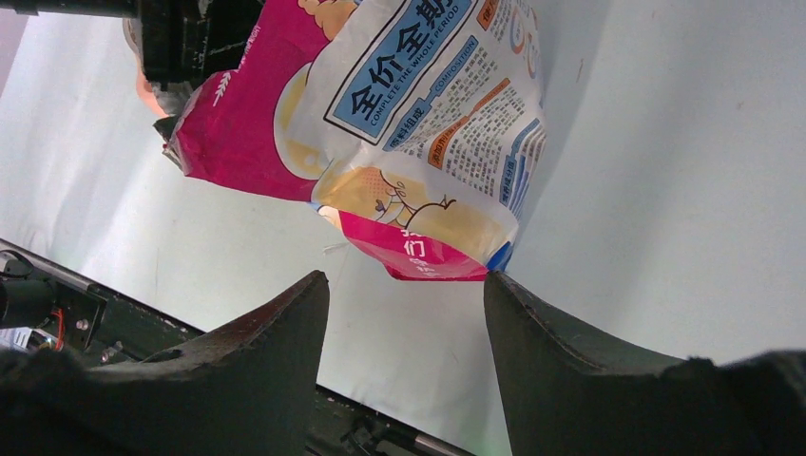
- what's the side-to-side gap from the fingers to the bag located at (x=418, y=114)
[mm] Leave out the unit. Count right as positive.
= +7
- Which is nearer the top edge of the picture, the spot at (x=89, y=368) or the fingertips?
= the fingertips
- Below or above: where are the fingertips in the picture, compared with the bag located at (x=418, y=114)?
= below
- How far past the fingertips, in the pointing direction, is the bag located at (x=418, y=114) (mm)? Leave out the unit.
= 94
